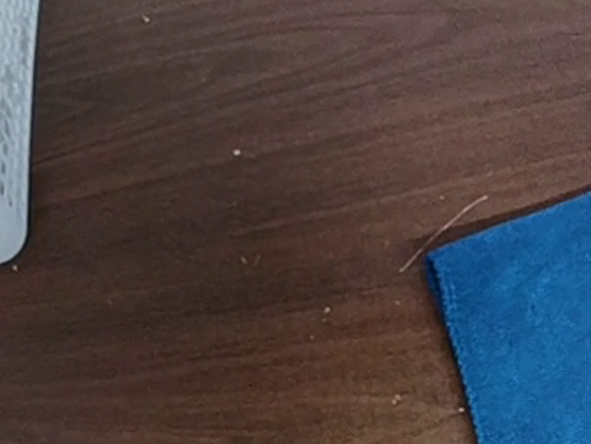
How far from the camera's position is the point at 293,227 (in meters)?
0.275

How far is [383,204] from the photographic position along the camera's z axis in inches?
10.81

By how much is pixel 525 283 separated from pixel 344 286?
0.082 metres

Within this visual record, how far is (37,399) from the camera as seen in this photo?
0.257 meters

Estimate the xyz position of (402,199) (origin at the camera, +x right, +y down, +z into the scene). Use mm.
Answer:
(50, -10, 275)

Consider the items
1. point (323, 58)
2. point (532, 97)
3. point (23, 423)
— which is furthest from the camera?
point (323, 58)

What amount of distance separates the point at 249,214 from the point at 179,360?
0.248ft

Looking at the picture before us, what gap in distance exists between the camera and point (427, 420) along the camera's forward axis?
0.239m

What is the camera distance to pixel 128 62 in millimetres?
320

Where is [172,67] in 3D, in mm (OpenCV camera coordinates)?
(-68, -86, 315)

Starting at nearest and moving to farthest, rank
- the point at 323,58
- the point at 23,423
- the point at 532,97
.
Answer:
1. the point at 23,423
2. the point at 532,97
3. the point at 323,58

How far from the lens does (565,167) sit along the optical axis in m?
0.271

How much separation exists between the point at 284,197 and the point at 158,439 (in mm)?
127

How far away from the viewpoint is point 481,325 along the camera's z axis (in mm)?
246

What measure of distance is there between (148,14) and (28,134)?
0.102 m

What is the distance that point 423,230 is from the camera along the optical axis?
0.268m

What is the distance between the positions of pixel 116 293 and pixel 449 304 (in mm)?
154

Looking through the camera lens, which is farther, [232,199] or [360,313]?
[232,199]

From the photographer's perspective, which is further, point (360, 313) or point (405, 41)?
point (405, 41)

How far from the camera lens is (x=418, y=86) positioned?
0.294 metres

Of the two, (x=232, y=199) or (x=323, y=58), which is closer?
(x=232, y=199)

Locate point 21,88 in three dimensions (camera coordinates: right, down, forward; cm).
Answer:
(-14.7, -7.2, 28.9)

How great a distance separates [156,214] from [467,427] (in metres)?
0.176
